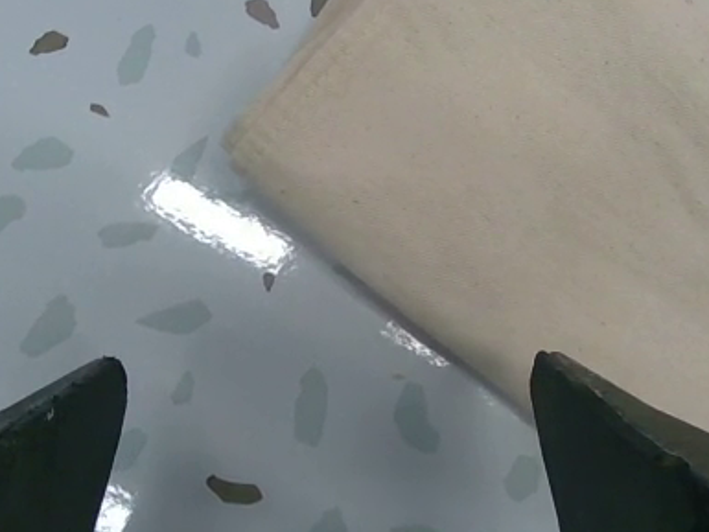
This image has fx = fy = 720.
How far away from the viewer does the point at (372, 37) sit? A rough figure will do. Reply in plain English.
I'd estimate 0.17 m.
How far away from the viewer does the point at (199, 104) sit? A rough figure will do. Reply in plain English.
I'd estimate 0.19 m.
How far away from the viewer does the point at (216, 310) sit? A rough figure will do. Reply in plain English.
I'd estimate 0.19 m.
How far away from the viewer does the point at (433, 280) sit? A rough figure will do. Reply in plain English.
I'd estimate 0.17 m.
How far away from the viewer does the point at (91, 413) sit? A rough figure will do. Reply in plain English.
I'd estimate 0.13 m.
How far away from the viewer does the point at (337, 181) sit? A rough figure will do. Reply in plain English.
I'd estimate 0.16 m.
